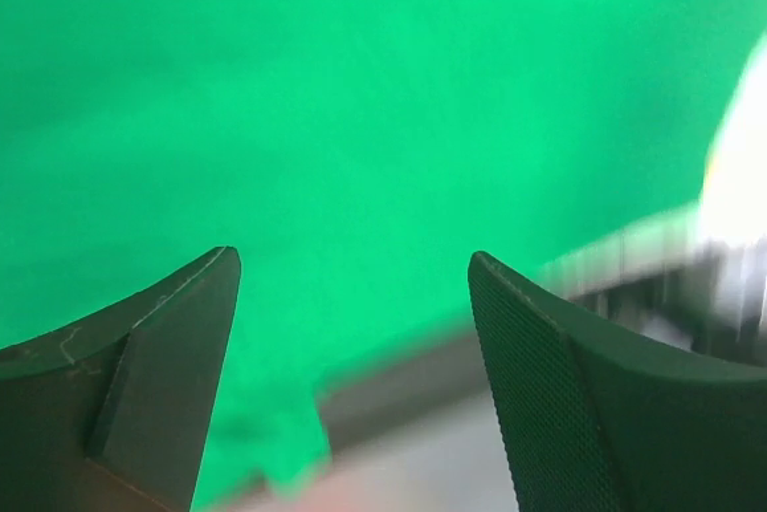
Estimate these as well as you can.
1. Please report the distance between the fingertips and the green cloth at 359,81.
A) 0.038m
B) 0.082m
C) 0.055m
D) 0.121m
D)
